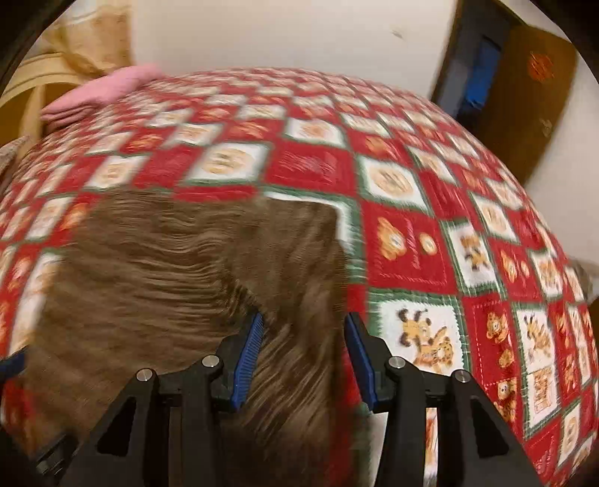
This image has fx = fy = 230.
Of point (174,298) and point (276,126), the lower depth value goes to point (174,298).
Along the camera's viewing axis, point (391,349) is 0.135 m out.
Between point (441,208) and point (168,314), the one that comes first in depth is point (168,314).
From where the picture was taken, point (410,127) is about 0.410 m away.
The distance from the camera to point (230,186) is 0.214 m.
